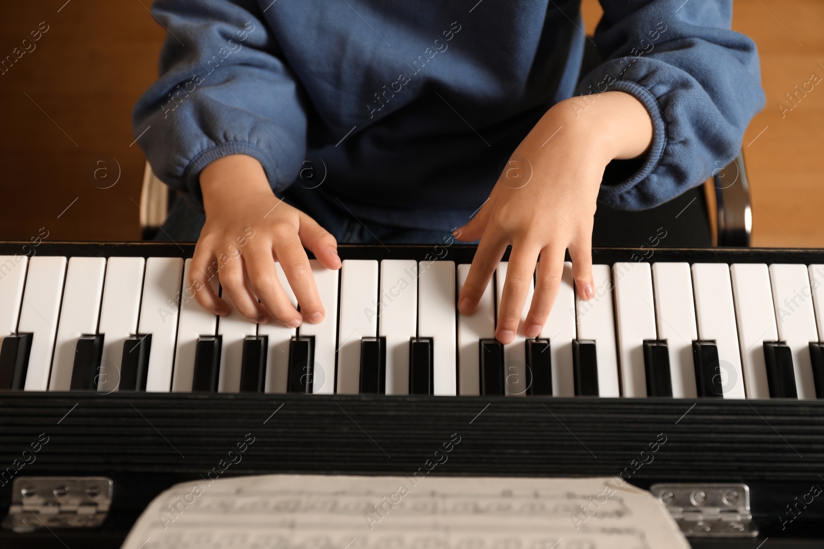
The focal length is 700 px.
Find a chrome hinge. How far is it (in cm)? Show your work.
Position in the image: (708, 509)
Opposite edges: (649, 491), (757, 528)
Apparent size = sqrt((757 - 649)^2 + (528 - 491)^2) = 114 px
Actual size ≈ 6.8 cm
Depth = focal length * actual size / apparent size = 700 * 6.8 / 114 = 41.8 cm
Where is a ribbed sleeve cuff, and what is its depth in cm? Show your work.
Position in the image: (655, 147)
Opposite edges: (620, 203), (647, 90)
Apparent size = sqrt((647 - 620)^2 + (203 - 90)^2) = 116 px
Actual size ≈ 7.5 cm
Depth = focal length * actual size / apparent size = 700 * 7.5 / 116 = 45.3 cm
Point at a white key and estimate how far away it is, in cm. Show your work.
Position in the image: (754, 322)
Opposite edges: (751, 263), (757, 396)
Apparent size = sqrt((757 - 751)^2 + (396 - 263)^2) = 133 px
Actual size ≈ 8.0 cm
Depth = focal length * actual size / apparent size = 700 * 8.0 / 133 = 42.1 cm
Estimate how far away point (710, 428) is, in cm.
39.2
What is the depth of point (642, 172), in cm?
45.7
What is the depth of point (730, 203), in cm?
55.3
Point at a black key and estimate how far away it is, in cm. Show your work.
Position in the image: (254, 364)
Opposite edges: (251, 392), (256, 336)
Apparent size = sqrt((256 - 251)^2 + (392 - 336)^2) = 56 px
Actual size ≈ 3.3 cm
Depth = focal length * actual size / apparent size = 700 * 3.3 / 56 = 41.2 cm
